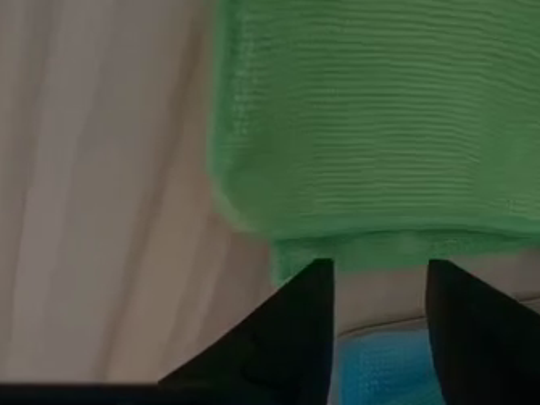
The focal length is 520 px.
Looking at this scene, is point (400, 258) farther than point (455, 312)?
Yes

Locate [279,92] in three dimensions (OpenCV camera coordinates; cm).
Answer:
(0.3, -2.8, 13.5)

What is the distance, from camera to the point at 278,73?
133 mm

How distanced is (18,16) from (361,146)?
0.09 metres

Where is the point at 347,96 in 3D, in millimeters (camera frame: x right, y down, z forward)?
(20, -28, 134)

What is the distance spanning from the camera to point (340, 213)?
0.14 m

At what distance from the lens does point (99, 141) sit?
14.6 centimetres

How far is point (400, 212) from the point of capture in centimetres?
14.5

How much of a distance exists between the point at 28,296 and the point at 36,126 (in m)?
0.05

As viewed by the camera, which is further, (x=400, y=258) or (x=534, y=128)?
(x=400, y=258)

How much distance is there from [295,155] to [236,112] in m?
0.02

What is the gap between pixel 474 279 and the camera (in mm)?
89

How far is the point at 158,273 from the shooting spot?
0.16 m

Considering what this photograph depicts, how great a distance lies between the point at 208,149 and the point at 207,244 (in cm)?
2.8

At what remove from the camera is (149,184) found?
0.492ft

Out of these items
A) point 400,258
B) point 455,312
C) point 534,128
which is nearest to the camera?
point 455,312

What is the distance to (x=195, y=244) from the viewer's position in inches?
6.12

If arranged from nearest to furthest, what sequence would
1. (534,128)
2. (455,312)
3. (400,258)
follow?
(455,312) < (534,128) < (400,258)

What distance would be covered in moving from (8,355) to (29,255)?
0.03 metres

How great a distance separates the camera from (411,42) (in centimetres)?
12.9

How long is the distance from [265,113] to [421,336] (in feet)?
0.28

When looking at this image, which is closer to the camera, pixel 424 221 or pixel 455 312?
pixel 455 312

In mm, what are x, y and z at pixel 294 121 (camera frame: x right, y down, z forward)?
(7, -21, 138)
